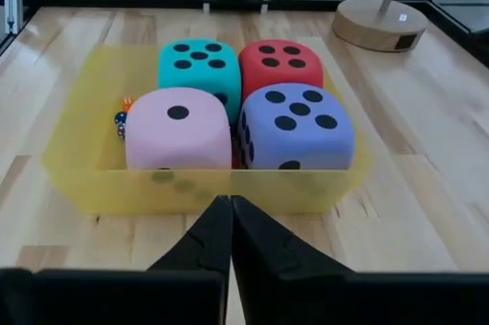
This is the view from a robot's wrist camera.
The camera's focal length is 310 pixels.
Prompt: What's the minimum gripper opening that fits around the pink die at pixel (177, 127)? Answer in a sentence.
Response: I'd say 7.8 centimeters.

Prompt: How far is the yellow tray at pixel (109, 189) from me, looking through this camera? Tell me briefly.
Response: Looks like 24.2 centimeters.

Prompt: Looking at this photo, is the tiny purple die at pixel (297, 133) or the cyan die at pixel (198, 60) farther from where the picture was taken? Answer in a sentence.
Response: The cyan die lies farther out.

